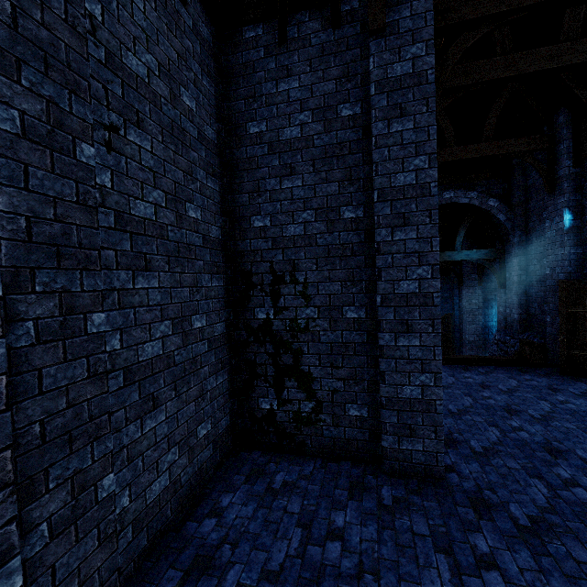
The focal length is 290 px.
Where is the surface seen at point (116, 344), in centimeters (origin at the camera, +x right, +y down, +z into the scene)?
(-171, 49, 283)

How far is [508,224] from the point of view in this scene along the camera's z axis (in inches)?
446

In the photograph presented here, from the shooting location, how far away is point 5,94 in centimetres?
203

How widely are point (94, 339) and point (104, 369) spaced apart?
11.6 inches

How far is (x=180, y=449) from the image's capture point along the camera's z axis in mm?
3703

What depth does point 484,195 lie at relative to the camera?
1150 centimetres

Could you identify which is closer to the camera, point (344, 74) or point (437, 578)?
point (437, 578)

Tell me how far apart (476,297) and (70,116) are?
19.5 m

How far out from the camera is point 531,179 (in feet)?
34.5

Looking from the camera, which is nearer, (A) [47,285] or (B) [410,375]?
(A) [47,285]

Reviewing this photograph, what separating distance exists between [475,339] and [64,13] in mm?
20147

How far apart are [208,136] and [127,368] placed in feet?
11.9

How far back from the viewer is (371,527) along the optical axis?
3.38 metres

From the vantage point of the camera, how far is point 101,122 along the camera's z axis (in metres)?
2.75

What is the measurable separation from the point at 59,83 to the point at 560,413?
9.17 meters

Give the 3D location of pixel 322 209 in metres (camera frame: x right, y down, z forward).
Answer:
(0.46, -1.33, 4.65)

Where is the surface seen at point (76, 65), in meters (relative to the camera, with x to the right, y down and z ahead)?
(-1.87, -1.97, 2.53)

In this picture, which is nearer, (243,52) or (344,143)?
(344,143)

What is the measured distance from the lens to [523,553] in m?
3.00

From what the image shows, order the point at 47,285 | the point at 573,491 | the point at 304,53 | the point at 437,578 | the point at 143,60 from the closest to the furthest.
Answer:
the point at 47,285 < the point at 437,578 < the point at 143,60 < the point at 573,491 < the point at 304,53

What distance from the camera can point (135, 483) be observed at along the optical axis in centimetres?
300

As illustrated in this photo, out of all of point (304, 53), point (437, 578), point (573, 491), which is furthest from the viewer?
point (304, 53)

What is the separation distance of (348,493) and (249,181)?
194 inches
